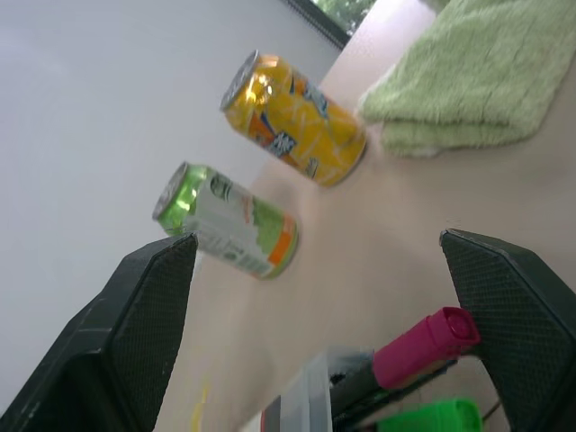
Q: Compute the depth of the spot at column 466, row 19 in camera coordinates.
A: 7.0 inches
Q: Out of the spot at column 553, row 87 and the spot at column 170, row 197, which one is the farther away?
A: the spot at column 170, row 197
Q: From where this photo was taken, how far away is the spot at column 213, row 193?
A: 10.1 inches
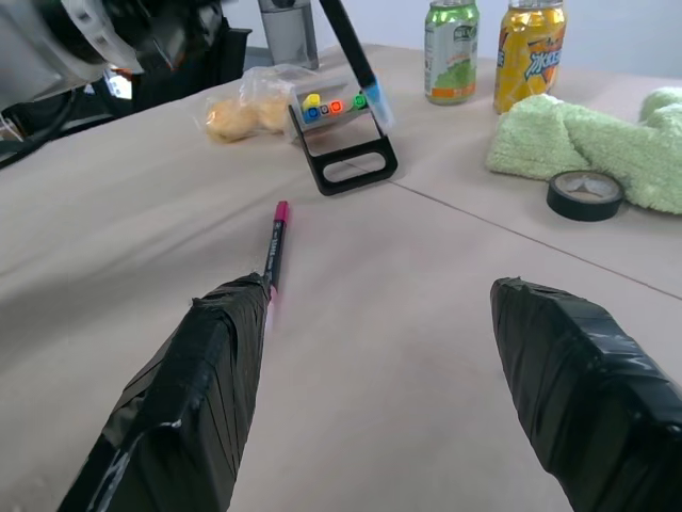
Q: Compute the depth of the spot at column 30, row 45 in camera coordinates.
A: 8.8 inches
Q: Out of the spot at column 445, row 160 and the spot at column 275, row 41, which one is the farther away?
A: the spot at column 275, row 41
Q: From where this photo was taken, how far away is the spot at column 18, row 361?
A: 10.7 inches
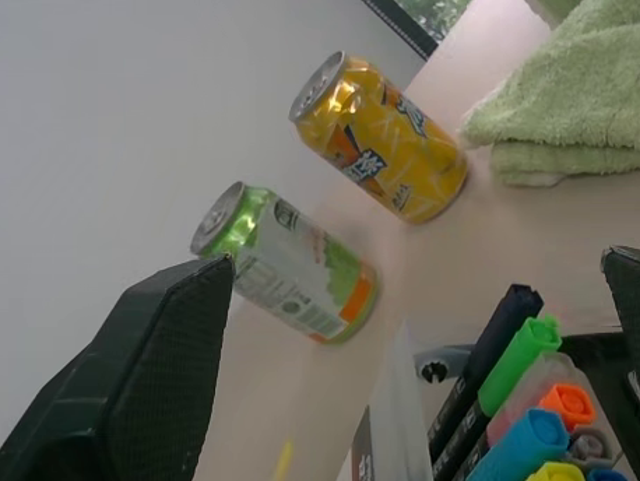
Q: Compute the depth of the spot at column 372, row 415 in camera coordinates.
A: 7.2 inches
Q: Out of the spot at column 190, row 420 and the spot at column 436, row 137, which one is the farther away?
A: the spot at column 436, row 137
Q: From where this photo was taken, how far away is the spot at column 231, row 195?
A: 12.9 inches
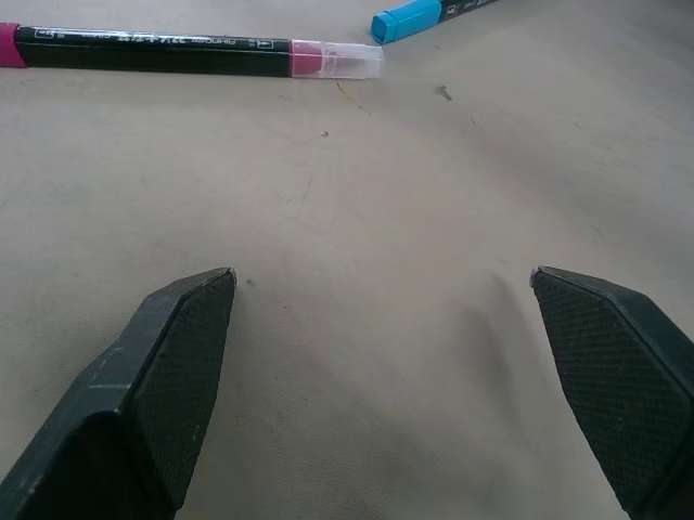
Q: Compute the depth of the spot at column 132, row 154 in camera coordinates.
A: 4.6 inches
Q: Out of the spot at column 601, row 354 and the spot at column 400, row 349, which one is the farther away?
A: the spot at column 400, row 349
Q: From where this photo was taken, how far away is the spot at column 301, row 361?
A: 3.7 inches
